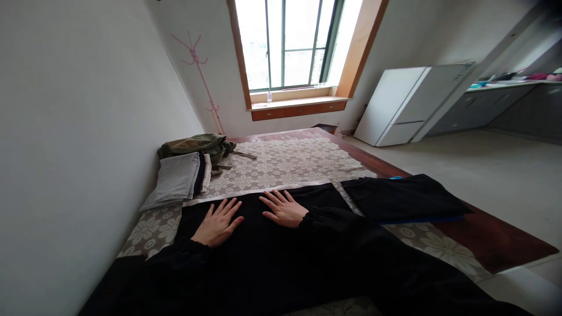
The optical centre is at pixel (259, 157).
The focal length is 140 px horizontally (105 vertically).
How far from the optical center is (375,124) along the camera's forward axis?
206.1 centimetres

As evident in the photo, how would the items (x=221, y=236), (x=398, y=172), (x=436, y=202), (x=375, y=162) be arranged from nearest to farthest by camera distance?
1. (x=221, y=236)
2. (x=436, y=202)
3. (x=398, y=172)
4. (x=375, y=162)

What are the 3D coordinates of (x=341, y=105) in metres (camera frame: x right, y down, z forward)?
(1.271, -1.078, 2.122)

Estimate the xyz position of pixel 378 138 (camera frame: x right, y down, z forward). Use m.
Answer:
(1.804, -0.381, 2.082)

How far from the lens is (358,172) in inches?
22.89

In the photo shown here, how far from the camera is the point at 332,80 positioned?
225.7 cm

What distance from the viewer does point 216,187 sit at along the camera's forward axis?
567 millimetres

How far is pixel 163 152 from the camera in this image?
0.679 metres

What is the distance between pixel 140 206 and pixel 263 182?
45.8 cm

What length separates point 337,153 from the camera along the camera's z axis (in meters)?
0.719

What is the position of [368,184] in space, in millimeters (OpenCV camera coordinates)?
(374, 125, 473)

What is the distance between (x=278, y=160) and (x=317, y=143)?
32.4 centimetres

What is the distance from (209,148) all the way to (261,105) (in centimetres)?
165.0

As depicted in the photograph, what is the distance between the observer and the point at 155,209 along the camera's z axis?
505mm

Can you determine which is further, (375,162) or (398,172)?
(375,162)

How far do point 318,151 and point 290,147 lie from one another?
0.502 ft

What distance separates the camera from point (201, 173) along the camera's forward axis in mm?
579

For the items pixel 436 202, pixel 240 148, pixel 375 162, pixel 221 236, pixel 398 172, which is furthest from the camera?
pixel 240 148

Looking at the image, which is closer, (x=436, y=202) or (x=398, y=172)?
(x=436, y=202)

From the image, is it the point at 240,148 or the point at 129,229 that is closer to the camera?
the point at 129,229

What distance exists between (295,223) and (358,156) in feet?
1.855

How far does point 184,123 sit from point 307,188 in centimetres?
143.7

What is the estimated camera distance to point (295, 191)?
1.617 ft
